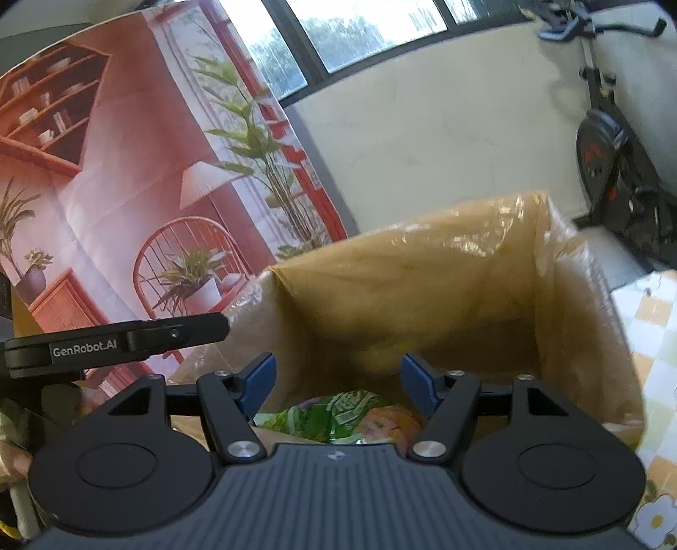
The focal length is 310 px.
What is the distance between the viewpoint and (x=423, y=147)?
1330mm

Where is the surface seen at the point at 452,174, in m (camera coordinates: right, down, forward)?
(0.551, -0.512, 1.368)

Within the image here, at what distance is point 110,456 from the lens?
44mm

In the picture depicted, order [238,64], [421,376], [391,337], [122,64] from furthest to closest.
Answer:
[238,64]
[122,64]
[391,337]
[421,376]

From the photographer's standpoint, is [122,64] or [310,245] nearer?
[122,64]

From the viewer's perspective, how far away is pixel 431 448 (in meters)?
0.06

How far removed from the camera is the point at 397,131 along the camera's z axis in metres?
1.32

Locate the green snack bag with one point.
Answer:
[333,417]

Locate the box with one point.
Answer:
(423, 270)

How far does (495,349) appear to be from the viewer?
0.26 meters

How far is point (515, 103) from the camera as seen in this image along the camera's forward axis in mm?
1078

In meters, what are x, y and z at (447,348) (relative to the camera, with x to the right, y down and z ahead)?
(0.107, 0.064, 0.287)

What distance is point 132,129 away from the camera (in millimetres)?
798

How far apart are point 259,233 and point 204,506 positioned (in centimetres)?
118.9

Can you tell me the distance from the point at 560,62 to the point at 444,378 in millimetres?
1603

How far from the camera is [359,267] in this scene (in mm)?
294

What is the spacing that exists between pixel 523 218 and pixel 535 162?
138.4 cm

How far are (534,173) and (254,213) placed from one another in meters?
1.29

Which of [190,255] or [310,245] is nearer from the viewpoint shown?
[190,255]
